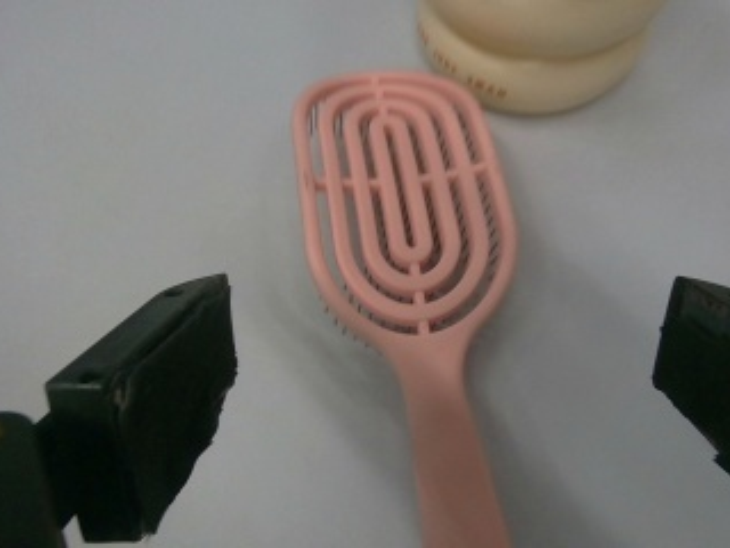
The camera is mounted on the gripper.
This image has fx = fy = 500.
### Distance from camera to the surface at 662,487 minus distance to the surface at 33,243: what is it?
-58 mm.

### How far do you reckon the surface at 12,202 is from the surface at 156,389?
208 mm.

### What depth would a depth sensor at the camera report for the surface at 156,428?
69 mm.

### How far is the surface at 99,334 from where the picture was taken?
200 mm.

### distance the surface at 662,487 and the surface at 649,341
50 mm.

